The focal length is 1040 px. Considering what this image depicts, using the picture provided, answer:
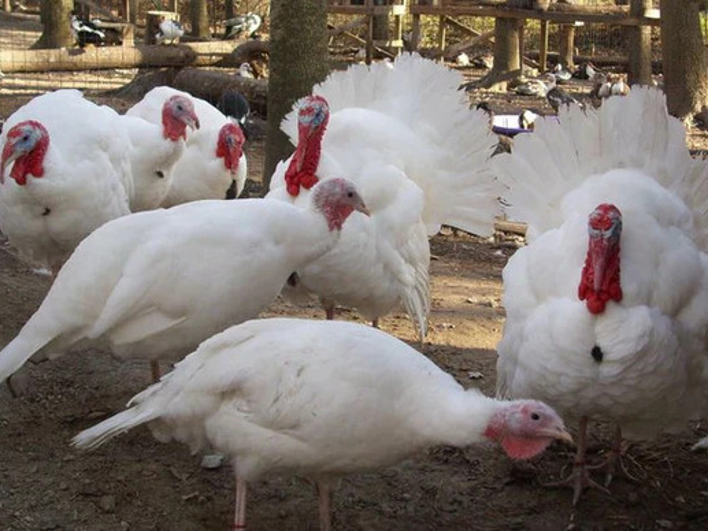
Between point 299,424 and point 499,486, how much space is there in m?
1.42

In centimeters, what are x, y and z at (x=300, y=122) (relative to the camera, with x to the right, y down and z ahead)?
(-29, -78, 570)

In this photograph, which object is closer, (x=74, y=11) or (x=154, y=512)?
(x=154, y=512)

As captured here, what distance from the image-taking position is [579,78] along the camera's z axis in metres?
19.3

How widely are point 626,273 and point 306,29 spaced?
4.16 meters

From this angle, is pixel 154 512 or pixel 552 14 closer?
pixel 154 512

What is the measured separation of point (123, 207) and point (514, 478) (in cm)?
284

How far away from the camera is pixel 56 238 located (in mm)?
5835

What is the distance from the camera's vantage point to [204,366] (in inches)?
155

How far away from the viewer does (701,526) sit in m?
4.48

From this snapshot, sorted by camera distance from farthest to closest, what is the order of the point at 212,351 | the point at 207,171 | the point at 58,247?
the point at 207,171 > the point at 58,247 > the point at 212,351

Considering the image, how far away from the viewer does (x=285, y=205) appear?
15.7ft

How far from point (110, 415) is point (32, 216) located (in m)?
1.39

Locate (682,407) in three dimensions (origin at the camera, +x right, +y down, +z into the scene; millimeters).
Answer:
(1424, 614, 4480)

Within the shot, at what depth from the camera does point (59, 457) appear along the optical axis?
180 inches

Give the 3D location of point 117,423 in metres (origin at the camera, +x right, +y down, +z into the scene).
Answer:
(-0.91, 0.61, 4.00)

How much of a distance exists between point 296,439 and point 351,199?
1494 millimetres

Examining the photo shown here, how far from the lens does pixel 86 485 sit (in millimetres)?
4380

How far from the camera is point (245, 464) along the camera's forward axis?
3.85 meters

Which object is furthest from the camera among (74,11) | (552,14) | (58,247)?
(74,11)

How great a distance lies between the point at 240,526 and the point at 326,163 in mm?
2442

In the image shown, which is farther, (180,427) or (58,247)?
(58,247)

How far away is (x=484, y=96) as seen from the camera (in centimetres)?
1660
